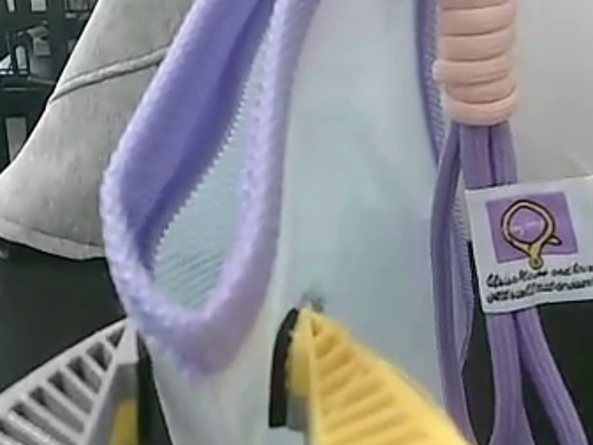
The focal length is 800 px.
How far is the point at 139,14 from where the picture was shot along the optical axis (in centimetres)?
43.7

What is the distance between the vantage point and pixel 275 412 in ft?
0.39

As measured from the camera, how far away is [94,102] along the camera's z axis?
1.440 feet

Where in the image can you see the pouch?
[352,189]

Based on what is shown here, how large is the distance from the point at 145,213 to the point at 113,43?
0.36 metres

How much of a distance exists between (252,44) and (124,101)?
0.34 meters

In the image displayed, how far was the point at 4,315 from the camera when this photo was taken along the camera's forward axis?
0.38m

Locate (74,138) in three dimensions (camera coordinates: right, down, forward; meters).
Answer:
(-0.126, -0.047, 0.442)

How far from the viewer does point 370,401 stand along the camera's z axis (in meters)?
0.10

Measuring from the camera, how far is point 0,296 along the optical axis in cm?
39.4

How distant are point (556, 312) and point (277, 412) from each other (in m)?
0.32

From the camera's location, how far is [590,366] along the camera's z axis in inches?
14.82

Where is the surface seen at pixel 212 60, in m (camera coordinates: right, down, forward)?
(-0.012, -0.023, 0.110)

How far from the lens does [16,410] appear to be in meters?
0.10
